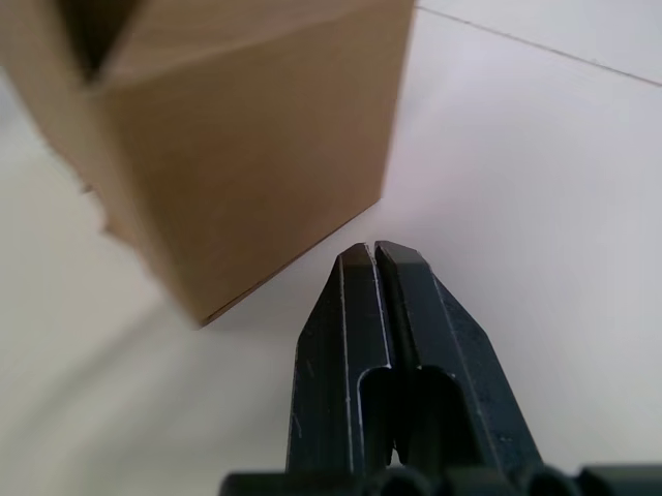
Estimate depth: point (272, 58). I need it in cm. Answer in JSON.
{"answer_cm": 6.7}
By how much does the camera's distance to point (363, 195) exceed its distance to point (393, 297), in cm? Answer in JSON.
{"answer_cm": 4.9}
Is point (191, 273) in excess of 20 cm from the lens? Answer in JSON.
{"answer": false}
How far is point (488, 357) from me, looking through this camera, in cm? Answer in JSON.
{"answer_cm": 6.2}
Estimate how far from the lens point (172, 234) is. I need it in cm. Answer in JSON.
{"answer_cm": 7.5}
camera to point (145, 146) distance pls
I need it in cm. Answer in JSON.
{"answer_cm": 6.1}
